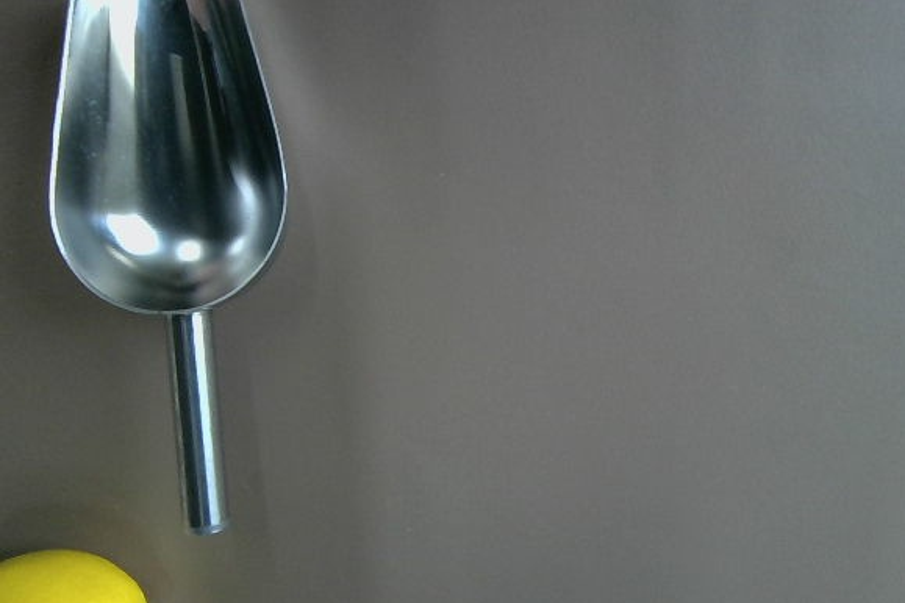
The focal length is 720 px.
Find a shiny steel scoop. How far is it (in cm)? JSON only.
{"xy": [166, 141], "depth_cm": 30.8}
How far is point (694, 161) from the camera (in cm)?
33.2
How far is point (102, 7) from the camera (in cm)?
29.8
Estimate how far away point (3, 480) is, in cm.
36.1
